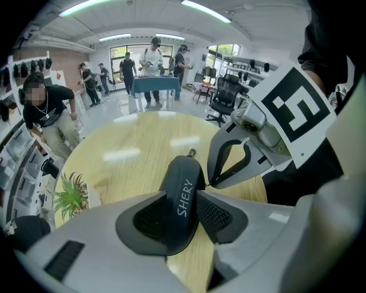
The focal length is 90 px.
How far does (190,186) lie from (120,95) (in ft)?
15.682

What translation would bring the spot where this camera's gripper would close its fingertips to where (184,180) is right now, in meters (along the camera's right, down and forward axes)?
(-0.005, -0.006, 0.014)

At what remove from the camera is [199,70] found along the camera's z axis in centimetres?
462.5

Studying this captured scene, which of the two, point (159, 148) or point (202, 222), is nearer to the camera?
point (202, 222)

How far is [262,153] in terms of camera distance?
0.092 m

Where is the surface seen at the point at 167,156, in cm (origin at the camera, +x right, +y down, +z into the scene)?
(-3.9, 2.2, 22.1)

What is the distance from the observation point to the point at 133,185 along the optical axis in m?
0.158

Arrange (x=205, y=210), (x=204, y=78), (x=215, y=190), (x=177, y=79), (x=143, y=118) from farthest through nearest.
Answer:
(x=204, y=78)
(x=177, y=79)
(x=143, y=118)
(x=215, y=190)
(x=205, y=210)

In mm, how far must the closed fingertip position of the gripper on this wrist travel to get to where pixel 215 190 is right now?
98

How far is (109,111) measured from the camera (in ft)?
6.645

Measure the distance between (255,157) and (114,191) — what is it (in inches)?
10.17

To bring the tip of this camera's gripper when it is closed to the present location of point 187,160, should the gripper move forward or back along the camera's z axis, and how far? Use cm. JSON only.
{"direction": "forward", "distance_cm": 3.1}

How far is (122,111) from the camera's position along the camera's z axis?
2.037 m

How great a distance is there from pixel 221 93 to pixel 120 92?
4890 mm

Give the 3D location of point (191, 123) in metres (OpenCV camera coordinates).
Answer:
(0.036, -0.098, 0.343)

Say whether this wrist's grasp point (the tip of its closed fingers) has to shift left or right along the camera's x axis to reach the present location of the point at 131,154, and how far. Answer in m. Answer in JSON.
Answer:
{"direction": "left", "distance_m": 0.145}

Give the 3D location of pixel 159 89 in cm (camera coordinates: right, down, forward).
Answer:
(-45.2, -111.7, 143.8)

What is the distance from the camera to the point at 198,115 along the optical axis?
7.091ft

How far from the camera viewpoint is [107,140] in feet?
0.751

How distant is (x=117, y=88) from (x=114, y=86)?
0.257 meters

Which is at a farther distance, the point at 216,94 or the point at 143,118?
the point at 216,94

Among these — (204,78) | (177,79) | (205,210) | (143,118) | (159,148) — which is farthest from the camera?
(204,78)

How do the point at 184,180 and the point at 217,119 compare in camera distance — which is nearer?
the point at 184,180

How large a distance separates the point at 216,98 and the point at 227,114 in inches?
24.21

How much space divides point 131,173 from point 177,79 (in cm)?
187.8

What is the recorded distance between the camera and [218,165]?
0.470ft

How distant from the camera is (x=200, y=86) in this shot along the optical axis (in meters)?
2.363
